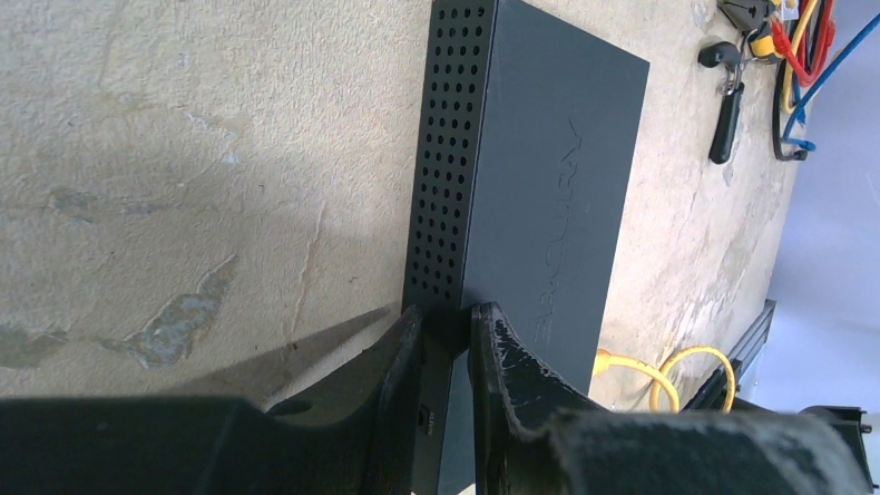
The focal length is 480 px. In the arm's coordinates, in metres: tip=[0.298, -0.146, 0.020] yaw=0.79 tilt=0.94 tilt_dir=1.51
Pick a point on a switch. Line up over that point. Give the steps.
Switch: pixel (524, 94)
Spot straight below the gripper: (415, 292)
Offset right in the image ≈ 0.022 m
Offset up in the image ≈ 0.064 m
Image right, in the arm's axes = (cos(yaw), sin(yaw)) = (cos(0.79), sin(0.79)) = (0.704, 0.710)
Image up, in the arm's axes = (-sin(yaw), cos(yaw)) = (-0.710, 0.704)
Move = offset right × image right + offset up × image up = 0.022 × (0.704, 0.710) + 0.064 × (-0.710, 0.704) = (-0.030, 0.061) m
New position = tip + move = (0.298, -0.146) + (-0.030, 0.061) = (0.268, -0.085) m
Length of the move = √((-0.030)² + 0.061²) = 0.068 m
Lined up already (within 0.02 m)? 0.068 ≥ 0.02, so no
